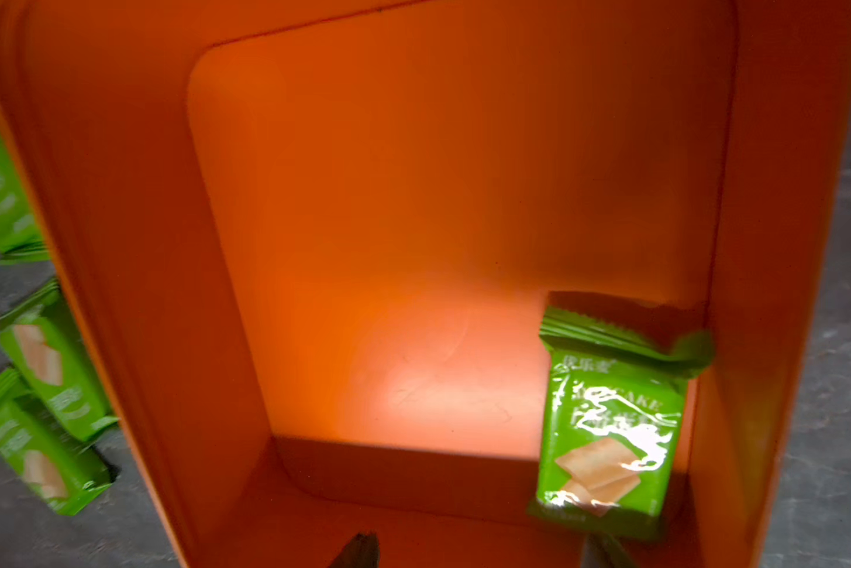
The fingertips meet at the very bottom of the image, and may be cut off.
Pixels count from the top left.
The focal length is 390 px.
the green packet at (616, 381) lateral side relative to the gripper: right
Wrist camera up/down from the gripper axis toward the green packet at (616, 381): up
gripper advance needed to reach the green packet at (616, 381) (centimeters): 5
